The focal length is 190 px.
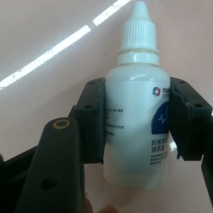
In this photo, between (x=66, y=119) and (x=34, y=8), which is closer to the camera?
(x=66, y=119)

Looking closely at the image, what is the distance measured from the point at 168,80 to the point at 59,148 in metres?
0.058

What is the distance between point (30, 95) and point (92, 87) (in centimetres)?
4.1

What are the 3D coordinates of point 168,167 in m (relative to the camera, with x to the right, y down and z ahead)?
(0.036, 0.035, 0.109)

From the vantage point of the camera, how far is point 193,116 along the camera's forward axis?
7.1 centimetres

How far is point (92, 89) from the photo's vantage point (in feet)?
0.297

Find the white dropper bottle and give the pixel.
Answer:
(138, 106)

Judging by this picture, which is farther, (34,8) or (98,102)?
(34,8)

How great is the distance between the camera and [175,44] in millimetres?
106

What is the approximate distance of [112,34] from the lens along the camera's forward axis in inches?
4.24

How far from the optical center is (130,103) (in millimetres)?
84

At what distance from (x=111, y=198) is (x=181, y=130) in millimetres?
61

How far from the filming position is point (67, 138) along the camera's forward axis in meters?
0.069

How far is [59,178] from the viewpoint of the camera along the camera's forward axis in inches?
2.10

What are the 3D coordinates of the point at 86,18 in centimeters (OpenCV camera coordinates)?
(-1.1, -4.8, 10.8)

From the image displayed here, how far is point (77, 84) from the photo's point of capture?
110 mm

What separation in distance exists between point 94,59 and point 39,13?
39mm
